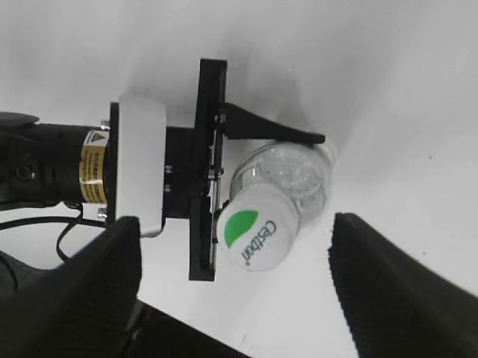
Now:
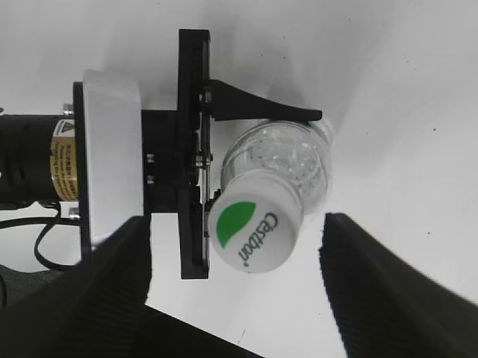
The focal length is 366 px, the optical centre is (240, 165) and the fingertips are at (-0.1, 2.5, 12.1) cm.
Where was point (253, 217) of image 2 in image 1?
[256, 223]
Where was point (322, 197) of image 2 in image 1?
[319, 210]
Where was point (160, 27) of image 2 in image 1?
[181, 57]
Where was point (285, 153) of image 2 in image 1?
[289, 170]
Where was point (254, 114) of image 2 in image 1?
[263, 135]
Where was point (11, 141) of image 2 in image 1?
[46, 146]
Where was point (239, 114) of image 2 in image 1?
[250, 134]
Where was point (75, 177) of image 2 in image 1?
[100, 182]
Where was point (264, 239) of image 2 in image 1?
[264, 243]
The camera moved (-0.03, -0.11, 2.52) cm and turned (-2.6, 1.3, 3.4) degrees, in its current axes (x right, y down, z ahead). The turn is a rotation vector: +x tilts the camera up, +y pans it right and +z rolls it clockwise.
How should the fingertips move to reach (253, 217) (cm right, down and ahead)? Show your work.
Same point in image 1: (256, 223)
Lens distortion: small
Without the rotation = (256, 223) rotated by (2.6, -1.3, -3.4) degrees = (251, 205)
Parallax in y = 205 - 217 = -12 px
Pixels from centre = 205 - 165 = 40 px
Depth = (focal length × move down - pixels from centre × move ahead) / parallax = (366 × (-0.11) - 40 × 2.52) / (-12) = (-40.26 - 100.8) / (-12) = -141.06 / (-12) = 11.8 cm
Right of the camera = (x - centre x) × depth / focal length = (253 - 240) × 11.8 / 366 = 0.4 cm
Down from the camera = (y - centre y) × depth / focal length = (217 - 165) × 11.8 / 366 = 1.7 cm
From the fingertips = (right, down, depth) - fingertips = (0.4, 1.7, 11.8) - (-0.1, 2.5, 12.1) = (0.5, -0.8, -0.3) cm
Would the fingertips close on that exact spot? yes
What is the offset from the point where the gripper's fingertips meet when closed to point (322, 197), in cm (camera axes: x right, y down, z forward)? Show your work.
Same point in image 1: (319, 210)
Lens distortion: small, but the point shifts too little to triangulate reliably
Depth by eye ≈ 18.9 cm
Right of the camera = (x - centre x) × depth / focal length = (322 - 240) × 18.9 / 366 = 4.2 cm
Down from the camera = (y - centre y) × depth / focal length = (197 - 165) × 18.9 / 366 = 1.7 cm
From the fingertips = (right, down, depth) - fingertips = (4.2, 1.7, 18.9) - (-0.1, 2.5, 12.1) = (4.3, -0.8, 6.8) cm
Would the fingertips close on that exact spot? no
